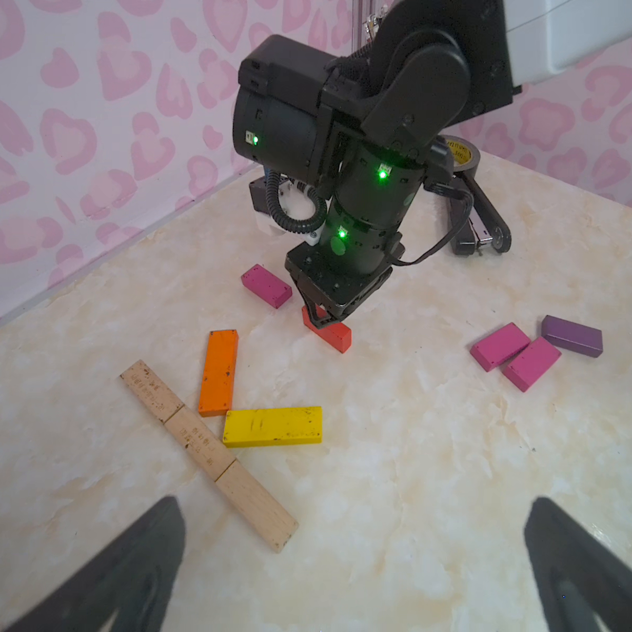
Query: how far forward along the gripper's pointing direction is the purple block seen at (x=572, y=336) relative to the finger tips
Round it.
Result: roughly 28 centimetres
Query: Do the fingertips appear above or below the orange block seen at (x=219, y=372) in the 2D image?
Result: below
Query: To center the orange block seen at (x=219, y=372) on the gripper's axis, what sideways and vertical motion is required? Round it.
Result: left: 14 centimetres, down: 13 centimetres
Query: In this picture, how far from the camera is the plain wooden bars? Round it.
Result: roughly 33 centimetres
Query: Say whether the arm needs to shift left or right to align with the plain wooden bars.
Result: left
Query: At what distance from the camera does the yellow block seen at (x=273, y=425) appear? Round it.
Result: roughly 33 centimetres
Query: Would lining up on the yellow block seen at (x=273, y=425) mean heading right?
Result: no
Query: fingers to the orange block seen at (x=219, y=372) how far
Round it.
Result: roughly 30 centimetres
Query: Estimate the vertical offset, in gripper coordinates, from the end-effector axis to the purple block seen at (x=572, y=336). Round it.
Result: down: 11 centimetres
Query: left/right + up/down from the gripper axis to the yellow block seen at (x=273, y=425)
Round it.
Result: left: 8 centimetres, down: 15 centimetres
